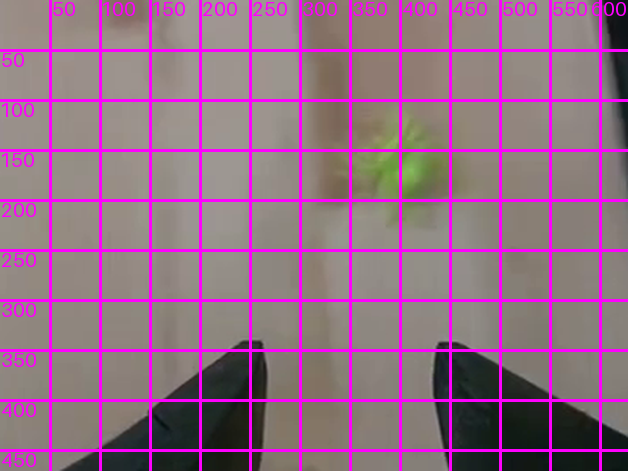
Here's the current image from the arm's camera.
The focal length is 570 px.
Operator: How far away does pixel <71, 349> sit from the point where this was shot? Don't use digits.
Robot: Fifteen centimetres
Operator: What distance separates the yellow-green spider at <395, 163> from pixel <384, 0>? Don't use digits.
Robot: Five centimetres
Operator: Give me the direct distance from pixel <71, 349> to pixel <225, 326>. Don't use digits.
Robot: Four centimetres
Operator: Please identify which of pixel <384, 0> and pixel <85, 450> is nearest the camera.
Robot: Pixel <85, 450>
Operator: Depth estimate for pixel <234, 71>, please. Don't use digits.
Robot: Seventeen centimetres
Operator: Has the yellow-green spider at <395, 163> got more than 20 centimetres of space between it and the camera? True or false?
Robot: False
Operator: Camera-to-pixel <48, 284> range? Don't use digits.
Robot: Fifteen centimetres
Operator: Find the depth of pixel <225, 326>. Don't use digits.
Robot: Fifteen centimetres
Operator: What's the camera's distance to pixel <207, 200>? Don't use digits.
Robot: Sixteen centimetres
